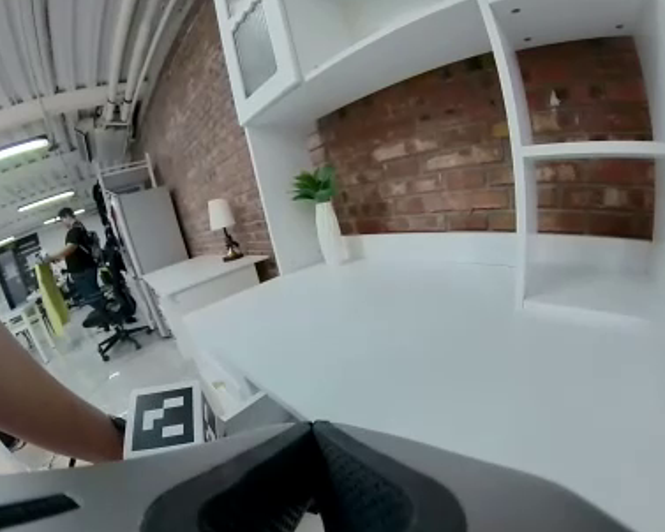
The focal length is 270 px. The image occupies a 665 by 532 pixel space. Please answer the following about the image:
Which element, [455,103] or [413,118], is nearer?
[455,103]

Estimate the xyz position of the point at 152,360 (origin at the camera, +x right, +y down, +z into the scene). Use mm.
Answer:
(-1616, 831, 1997)

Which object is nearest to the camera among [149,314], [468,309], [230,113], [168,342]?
[468,309]

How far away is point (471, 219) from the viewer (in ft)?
2.362

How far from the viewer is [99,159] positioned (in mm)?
3335

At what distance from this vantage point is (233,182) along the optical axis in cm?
157.5

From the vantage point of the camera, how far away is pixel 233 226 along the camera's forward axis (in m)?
1.759

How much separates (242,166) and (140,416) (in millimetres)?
1516

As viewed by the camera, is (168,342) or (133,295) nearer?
(168,342)

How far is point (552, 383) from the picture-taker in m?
0.244

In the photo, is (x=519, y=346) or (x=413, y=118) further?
(x=413, y=118)

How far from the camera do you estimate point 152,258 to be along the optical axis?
7.561 ft

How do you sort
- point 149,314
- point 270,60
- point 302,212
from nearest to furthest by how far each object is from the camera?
1. point 270,60
2. point 302,212
3. point 149,314

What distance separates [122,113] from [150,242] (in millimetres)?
1620

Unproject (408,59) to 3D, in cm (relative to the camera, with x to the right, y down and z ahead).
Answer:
(17.9, -47.8, 53.0)

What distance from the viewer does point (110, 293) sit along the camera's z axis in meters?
2.424

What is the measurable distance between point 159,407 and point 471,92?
879 mm

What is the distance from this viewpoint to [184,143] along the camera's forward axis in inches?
76.13

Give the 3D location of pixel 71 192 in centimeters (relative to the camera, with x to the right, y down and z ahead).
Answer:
(-495.4, -154.1, 373.8)

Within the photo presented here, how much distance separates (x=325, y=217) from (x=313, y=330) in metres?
0.460

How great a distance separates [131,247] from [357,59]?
8.508 feet

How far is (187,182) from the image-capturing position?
2128 millimetres

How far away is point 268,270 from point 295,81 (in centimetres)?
114.3
